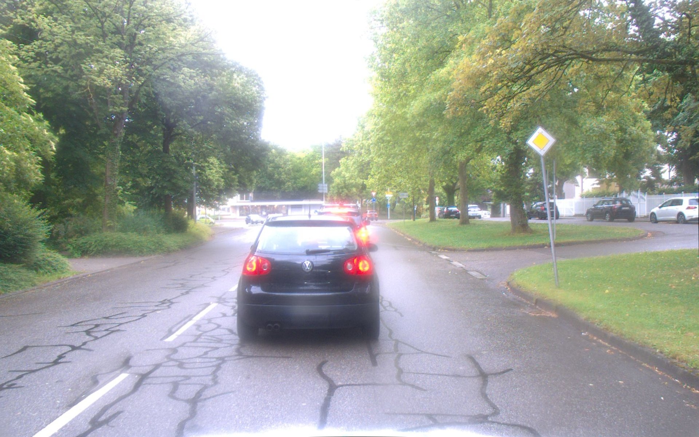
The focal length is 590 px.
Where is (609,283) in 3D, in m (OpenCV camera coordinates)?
(4.87, 1.25, 11.27)

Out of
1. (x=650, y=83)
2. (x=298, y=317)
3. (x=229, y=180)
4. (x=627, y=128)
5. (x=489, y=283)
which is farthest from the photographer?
(x=229, y=180)

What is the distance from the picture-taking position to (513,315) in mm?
9054

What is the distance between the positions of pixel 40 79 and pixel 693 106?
22.8 metres

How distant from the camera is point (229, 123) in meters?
29.2

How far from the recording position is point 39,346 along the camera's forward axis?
7153 millimetres

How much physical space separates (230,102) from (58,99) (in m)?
8.42

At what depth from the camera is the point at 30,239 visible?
46.3ft

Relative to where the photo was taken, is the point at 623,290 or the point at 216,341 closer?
the point at 216,341

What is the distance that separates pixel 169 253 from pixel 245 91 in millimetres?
8589

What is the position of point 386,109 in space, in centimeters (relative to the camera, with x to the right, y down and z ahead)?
(196, -637, 3737)

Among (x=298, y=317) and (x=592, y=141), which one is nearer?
(x=298, y=317)

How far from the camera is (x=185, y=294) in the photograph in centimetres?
1122

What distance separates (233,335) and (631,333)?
488 centimetres

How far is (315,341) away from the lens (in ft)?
21.1

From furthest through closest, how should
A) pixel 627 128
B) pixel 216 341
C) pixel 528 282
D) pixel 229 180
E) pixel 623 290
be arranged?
1. pixel 229 180
2. pixel 627 128
3. pixel 528 282
4. pixel 623 290
5. pixel 216 341

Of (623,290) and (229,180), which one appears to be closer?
(623,290)

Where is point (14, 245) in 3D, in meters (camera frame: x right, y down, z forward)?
(-7.98, 0.69, 13.77)

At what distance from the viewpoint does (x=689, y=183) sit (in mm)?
42246

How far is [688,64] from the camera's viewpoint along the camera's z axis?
11931 millimetres

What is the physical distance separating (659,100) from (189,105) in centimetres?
2097

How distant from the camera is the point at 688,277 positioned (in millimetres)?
11012

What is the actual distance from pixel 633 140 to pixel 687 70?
1218cm
